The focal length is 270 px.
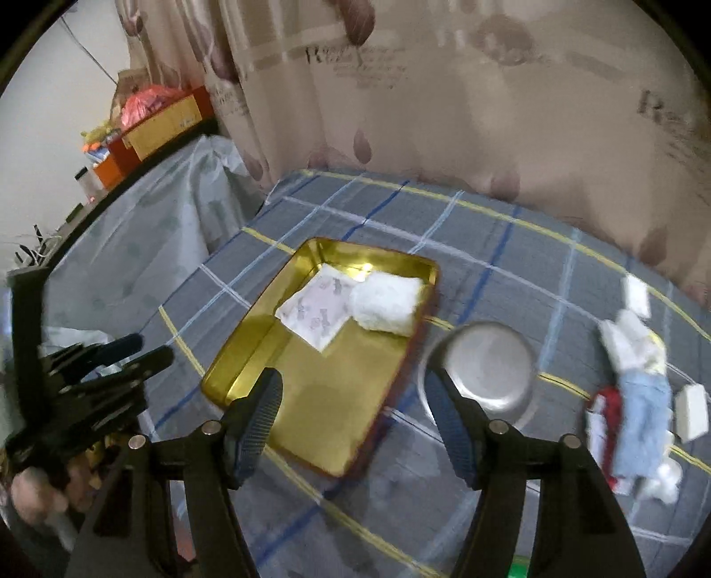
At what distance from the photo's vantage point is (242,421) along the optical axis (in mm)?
79

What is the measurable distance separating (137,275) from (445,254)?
86.4 centimetres

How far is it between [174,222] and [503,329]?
2.919 feet

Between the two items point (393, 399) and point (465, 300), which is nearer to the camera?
point (393, 399)

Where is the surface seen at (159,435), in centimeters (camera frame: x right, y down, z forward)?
(-24.6, 17.0, 25.0)

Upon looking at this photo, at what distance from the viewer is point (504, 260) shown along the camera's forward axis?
322 mm

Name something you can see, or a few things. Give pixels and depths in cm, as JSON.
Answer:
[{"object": "gold metal tray", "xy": [320, 400], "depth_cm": 26.1}, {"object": "flat printed pouch", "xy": [316, 309], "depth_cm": 31.5}, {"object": "upturned steel bowl", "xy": [487, 369], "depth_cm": 20.7}, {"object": "white fluffy ball", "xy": [387, 303], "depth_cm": 26.3}]

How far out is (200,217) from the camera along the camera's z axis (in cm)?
73.9

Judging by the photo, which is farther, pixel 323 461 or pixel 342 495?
pixel 323 461

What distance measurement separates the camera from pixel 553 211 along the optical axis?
328 mm

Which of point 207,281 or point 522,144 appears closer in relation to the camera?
point 522,144

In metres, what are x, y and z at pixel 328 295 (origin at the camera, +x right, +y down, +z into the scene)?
(-0.030, -0.007, 0.322)

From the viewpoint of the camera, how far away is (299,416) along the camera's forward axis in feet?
0.83

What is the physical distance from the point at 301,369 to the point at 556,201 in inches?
17.00

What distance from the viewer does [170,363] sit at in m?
0.19

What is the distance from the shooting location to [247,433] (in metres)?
0.08

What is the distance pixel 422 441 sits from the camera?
21.8 cm

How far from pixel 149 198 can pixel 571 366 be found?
1.00 metres
